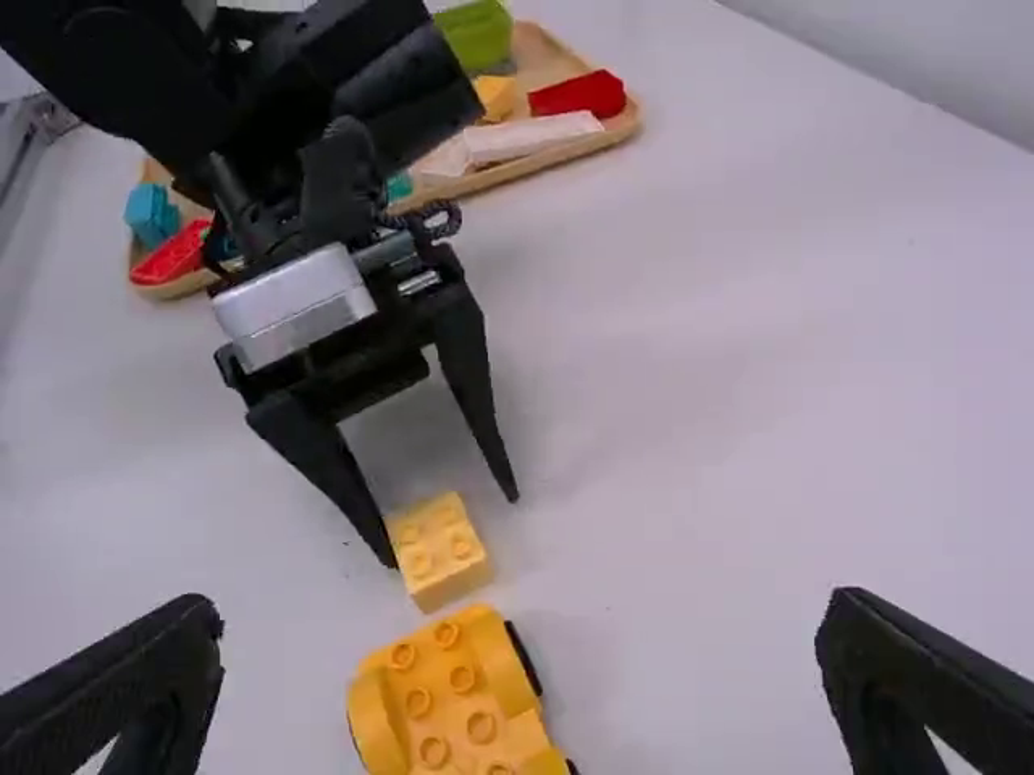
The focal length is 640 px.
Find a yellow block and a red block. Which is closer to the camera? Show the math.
Yellow block: at (440, 549), depth ≈ 24.5 cm
Red block: at (598, 92), depth ≈ 46.7 cm
Comparison: 24.5 < 46.7
Answer: yellow block
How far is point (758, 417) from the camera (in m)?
0.281
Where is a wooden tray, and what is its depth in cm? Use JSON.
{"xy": [543, 60], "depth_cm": 56.9}
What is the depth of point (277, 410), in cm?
22.7
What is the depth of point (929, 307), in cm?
30.7
